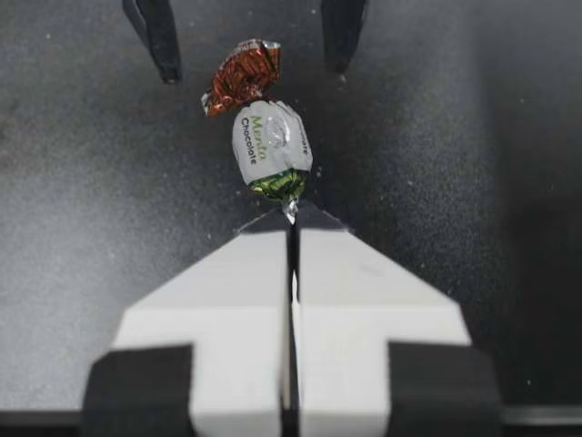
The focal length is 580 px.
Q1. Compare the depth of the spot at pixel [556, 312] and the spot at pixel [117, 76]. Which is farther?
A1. the spot at pixel [117, 76]

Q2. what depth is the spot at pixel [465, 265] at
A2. about 32.6 cm

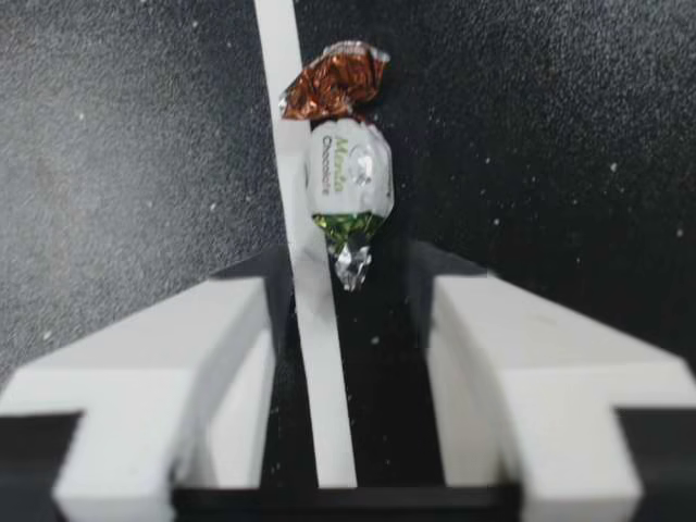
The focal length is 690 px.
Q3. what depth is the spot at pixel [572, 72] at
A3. about 14.9 cm

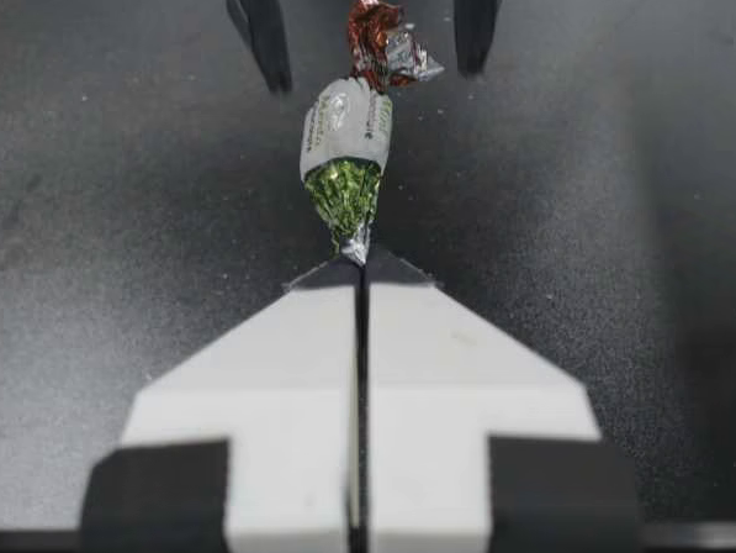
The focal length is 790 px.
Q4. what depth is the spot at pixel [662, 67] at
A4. about 40.5 cm

